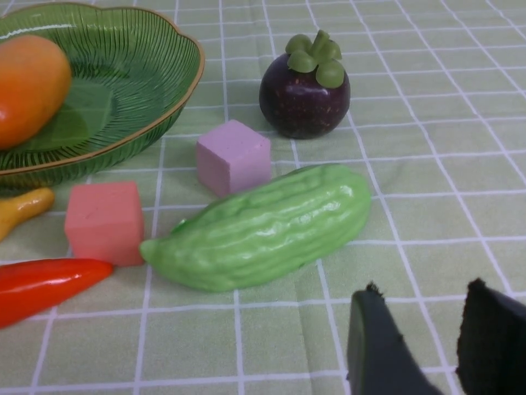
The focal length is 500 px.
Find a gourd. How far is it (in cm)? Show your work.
Location: (261, 225)
Endpoints: (161, 274), (369, 191)
Apparent size = √((369 − 161)² + (274 − 191)²) = 224 px
True size ≈ 12.1 cm
Distance from the camera = focal length × true size / apparent size = 500 × 12.1 / 224 = 27.0 cm
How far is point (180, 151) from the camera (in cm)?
36.9
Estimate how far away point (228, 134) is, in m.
0.318
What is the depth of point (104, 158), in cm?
31.7
